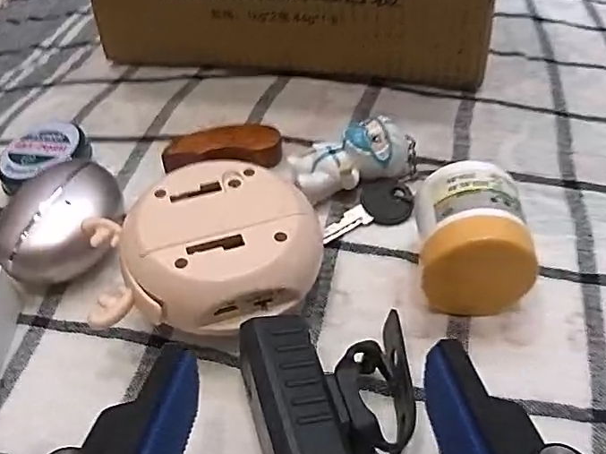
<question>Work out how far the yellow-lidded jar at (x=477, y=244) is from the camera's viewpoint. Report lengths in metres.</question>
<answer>roughly 0.165 m</answer>
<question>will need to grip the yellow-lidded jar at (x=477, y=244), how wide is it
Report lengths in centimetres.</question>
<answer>roughly 3.6 cm</answer>
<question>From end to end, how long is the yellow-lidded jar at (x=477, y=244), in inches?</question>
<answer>roughly 2.1 in</answer>
